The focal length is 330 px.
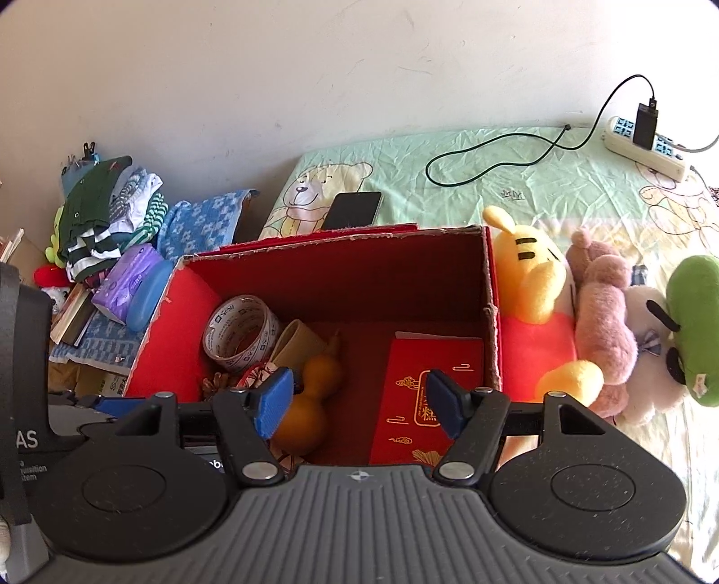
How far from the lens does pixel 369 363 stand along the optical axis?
0.318 meters

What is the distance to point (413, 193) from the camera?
1.499ft

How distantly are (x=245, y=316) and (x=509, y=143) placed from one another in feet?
1.583

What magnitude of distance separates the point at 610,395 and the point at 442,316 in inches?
6.85

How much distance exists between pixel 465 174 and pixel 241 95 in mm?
424

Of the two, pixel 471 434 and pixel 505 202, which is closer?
pixel 471 434

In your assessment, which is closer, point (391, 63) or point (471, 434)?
point (471, 434)

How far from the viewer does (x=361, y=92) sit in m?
0.501

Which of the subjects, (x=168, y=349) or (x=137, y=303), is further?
(x=137, y=303)

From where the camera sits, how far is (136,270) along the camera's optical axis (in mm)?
483

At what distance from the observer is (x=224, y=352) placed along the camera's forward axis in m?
0.339

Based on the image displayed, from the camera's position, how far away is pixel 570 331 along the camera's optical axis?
205 mm

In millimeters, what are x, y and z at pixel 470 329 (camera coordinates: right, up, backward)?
(104, -34, -310)

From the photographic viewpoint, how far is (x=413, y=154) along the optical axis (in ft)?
1.706

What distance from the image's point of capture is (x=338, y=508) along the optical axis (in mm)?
47

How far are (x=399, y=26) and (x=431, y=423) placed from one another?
537 mm

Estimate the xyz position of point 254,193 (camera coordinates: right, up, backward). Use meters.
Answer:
(-0.222, 0.207, -0.641)

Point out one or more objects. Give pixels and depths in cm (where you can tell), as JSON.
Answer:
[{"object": "cable", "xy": [494, 152]}, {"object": "power strip", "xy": [662, 159]}, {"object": "phone", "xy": [353, 209], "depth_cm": 45.6}, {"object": "red gift box", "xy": [427, 400]}, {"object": "orange gourd", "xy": [310, 404], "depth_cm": 26.7}, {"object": "tape roll", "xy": [241, 332], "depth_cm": 36.3}]
